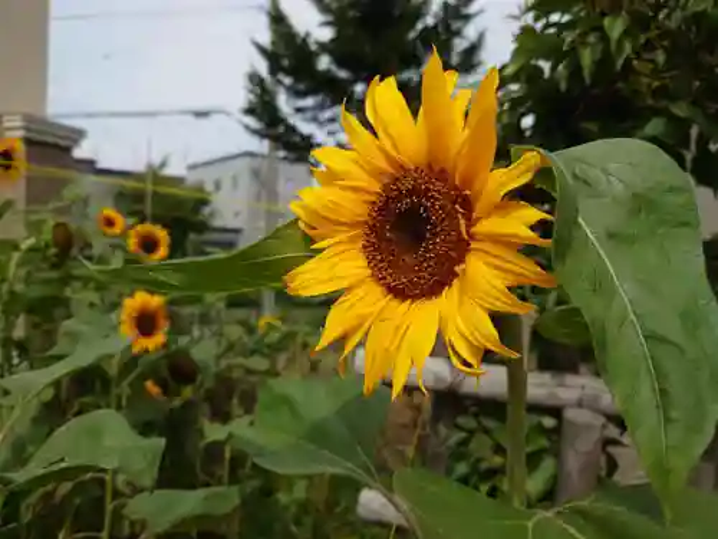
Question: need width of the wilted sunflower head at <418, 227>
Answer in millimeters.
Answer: Probably around 169 mm.

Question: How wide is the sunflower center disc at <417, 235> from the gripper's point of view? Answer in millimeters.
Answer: I'd say 52 mm.

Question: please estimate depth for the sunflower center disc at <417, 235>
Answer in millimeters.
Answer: Its depth is about 710 mm.

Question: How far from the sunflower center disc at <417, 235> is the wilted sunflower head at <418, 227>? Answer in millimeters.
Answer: It's about 5 mm.

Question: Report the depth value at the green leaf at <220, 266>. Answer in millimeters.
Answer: Around 737 mm.

